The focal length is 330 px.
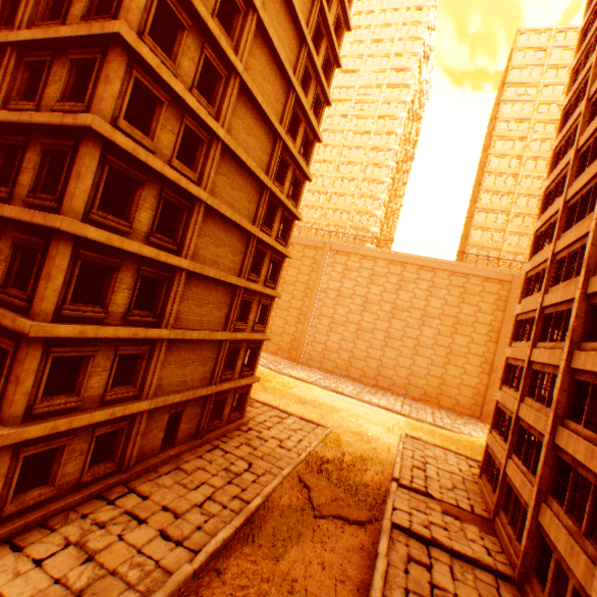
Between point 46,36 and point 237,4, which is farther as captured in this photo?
point 237,4

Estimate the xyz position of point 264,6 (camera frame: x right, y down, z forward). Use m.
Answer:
(-1.62, -14.01, 15.58)

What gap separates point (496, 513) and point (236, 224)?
2061 centimetres

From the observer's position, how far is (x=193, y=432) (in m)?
18.2

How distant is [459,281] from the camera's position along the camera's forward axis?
42.0 metres

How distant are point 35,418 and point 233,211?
1169 centimetres

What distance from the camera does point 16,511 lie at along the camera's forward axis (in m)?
10.4

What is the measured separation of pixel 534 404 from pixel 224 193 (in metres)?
18.3

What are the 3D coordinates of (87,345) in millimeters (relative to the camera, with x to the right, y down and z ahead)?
(-7178, 1602, 11240)

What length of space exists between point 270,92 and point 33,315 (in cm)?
1543

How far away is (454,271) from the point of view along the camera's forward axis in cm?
4218

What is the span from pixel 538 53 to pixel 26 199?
71214 millimetres

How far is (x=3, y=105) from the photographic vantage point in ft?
37.8

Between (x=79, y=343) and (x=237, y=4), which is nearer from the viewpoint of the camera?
(x=79, y=343)

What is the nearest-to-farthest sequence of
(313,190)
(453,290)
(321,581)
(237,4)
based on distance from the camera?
(321,581)
(237,4)
(453,290)
(313,190)

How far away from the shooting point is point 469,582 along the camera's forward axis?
12108mm

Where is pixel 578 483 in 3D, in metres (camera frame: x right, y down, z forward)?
(14.05, 9.27, 16.15)

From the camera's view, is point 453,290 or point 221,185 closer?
point 221,185

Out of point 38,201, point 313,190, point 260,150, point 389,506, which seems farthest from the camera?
point 313,190

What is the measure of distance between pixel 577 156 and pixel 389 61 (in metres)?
53.9

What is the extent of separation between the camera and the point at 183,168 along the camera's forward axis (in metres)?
13.2

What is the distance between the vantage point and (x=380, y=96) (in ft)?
192

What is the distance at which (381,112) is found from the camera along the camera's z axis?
58.4 m
